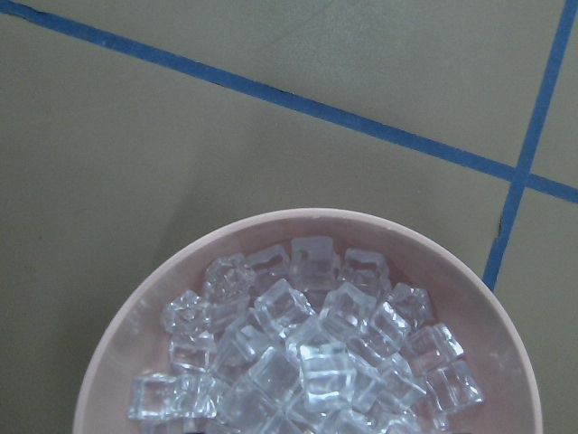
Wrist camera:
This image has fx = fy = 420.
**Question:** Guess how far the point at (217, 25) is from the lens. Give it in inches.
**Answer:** Looks like 10.8 in.

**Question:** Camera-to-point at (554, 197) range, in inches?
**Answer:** It's roughly 11.2 in from the lens.

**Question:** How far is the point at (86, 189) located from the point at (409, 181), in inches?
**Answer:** About 8.3 in.

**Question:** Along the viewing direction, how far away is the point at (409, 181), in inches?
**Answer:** 11.0 in from the camera.

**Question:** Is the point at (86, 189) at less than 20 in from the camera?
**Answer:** Yep.

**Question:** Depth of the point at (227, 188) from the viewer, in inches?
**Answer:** Around 10.8 in.

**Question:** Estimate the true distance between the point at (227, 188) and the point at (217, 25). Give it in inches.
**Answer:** ~4.2 in

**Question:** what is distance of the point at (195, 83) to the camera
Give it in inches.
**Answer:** The point at (195, 83) sits about 10.7 in away.

